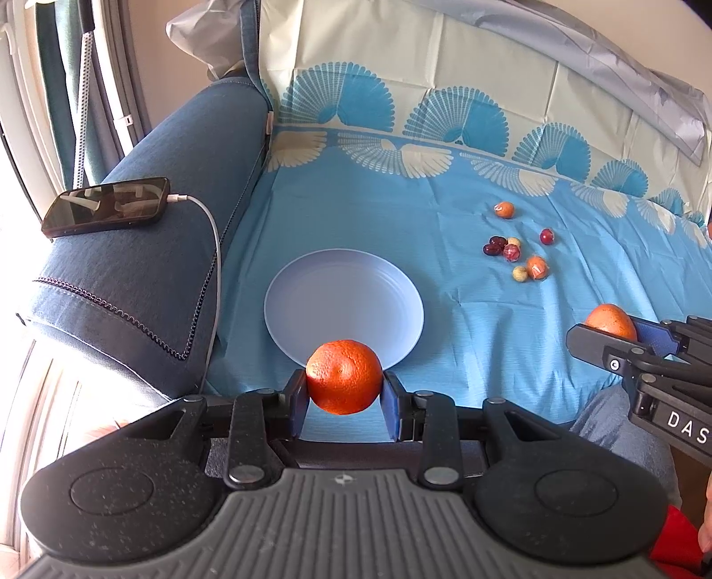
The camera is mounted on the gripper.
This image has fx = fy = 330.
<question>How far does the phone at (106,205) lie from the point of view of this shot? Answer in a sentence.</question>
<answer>The phone at (106,205) appears at a camera distance of 11.4 inches.</answer>
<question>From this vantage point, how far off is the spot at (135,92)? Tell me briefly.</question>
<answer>The depth at the spot at (135,92) is 28.9 inches.</answer>
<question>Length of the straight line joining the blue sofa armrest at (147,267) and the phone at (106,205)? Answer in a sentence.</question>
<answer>The estimated distance from the phone at (106,205) to the blue sofa armrest at (147,267) is 4.0 inches.</answer>
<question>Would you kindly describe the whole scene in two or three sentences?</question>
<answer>A black gripper in the foreground holds an orange, round fruit, with an empty pale plate behind it on a blue and cream cloth decorated with fan-like shapes. A few small red, dark, orange and yellowish round items are scattered on the cloth to the right of the plate, and part of another black device marked with letters is at the right edge. On the left, a phone with a white cable plugged in rests on a dark blue padded armrest.</answer>
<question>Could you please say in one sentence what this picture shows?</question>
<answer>A black gripper holds an orange, round fruit in front of an empty pale plate on a blue cloth, with several small round items lying nearby.</answer>
